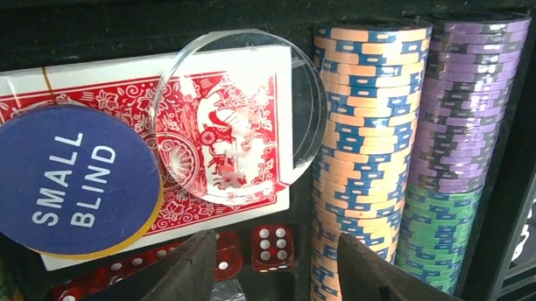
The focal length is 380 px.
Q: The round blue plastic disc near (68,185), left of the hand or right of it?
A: Left
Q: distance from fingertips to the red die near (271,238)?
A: 9 mm
